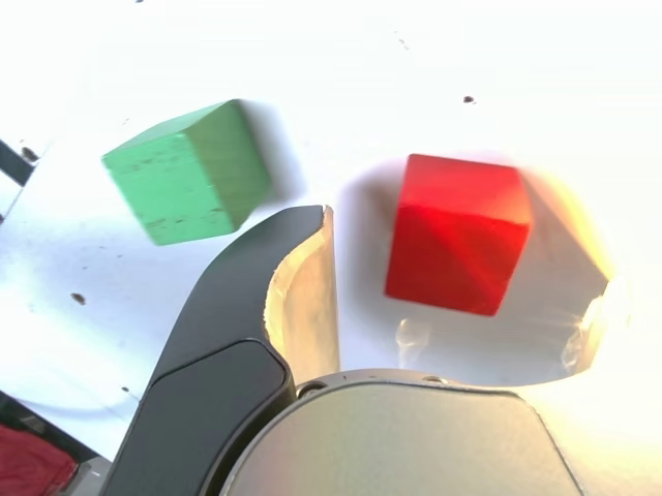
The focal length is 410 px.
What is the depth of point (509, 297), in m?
0.18
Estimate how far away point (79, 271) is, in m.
0.25
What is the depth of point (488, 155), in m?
0.15
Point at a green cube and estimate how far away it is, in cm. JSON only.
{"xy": [191, 176], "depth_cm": 13.7}
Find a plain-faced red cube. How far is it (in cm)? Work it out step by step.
Location: (462, 222)
Edge pixels: (396, 224), (523, 245)
Apparent size = sqrt((523 - 396)^2 + (245 - 224)^2) = 129 px
True size ≈ 3.8 cm
Distance from the camera = focal length * true size / apparent size = 410 * 3.8 / 129 = 12.1 cm
